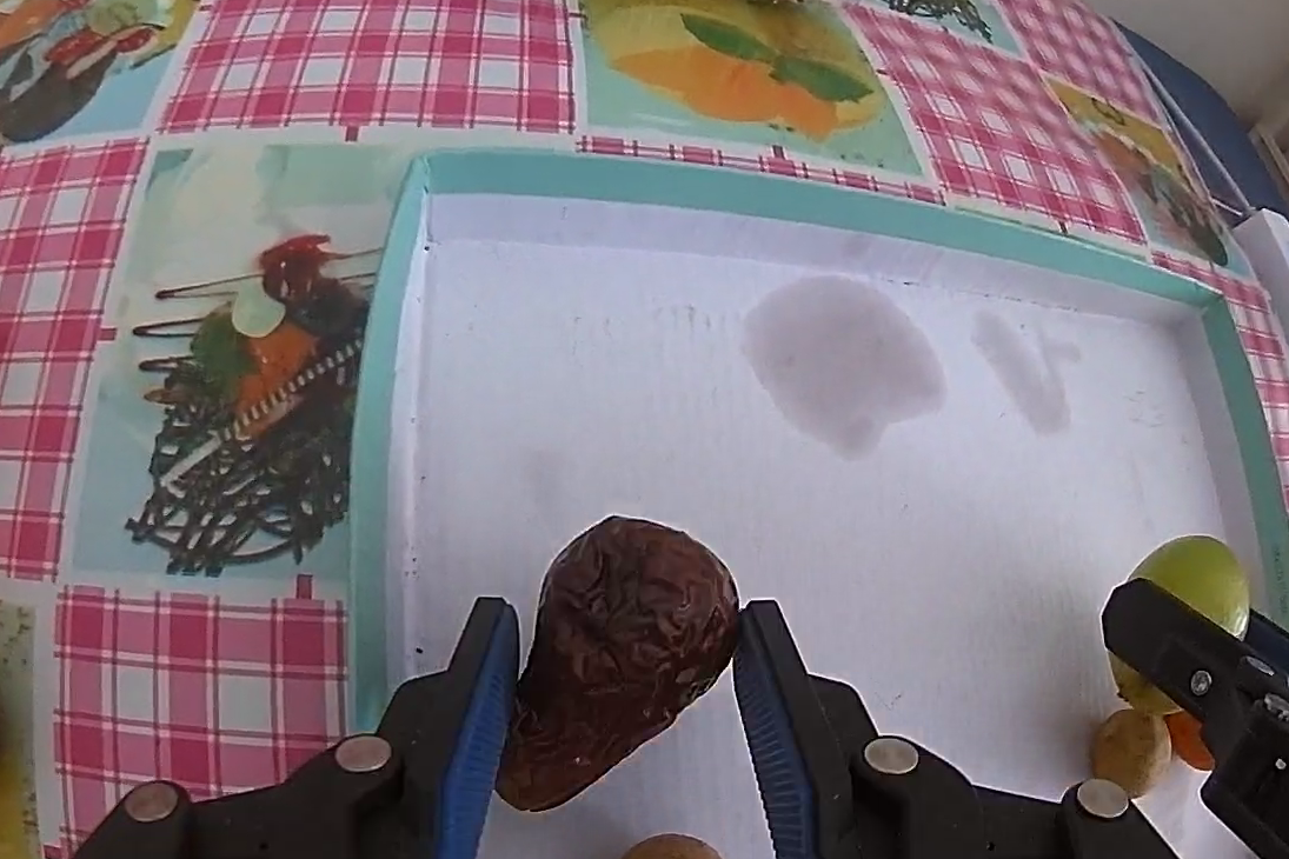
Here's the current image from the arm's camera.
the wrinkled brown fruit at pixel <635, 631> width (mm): 28
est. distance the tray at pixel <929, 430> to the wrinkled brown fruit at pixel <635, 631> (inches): 5
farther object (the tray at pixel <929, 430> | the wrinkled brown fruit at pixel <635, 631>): tray
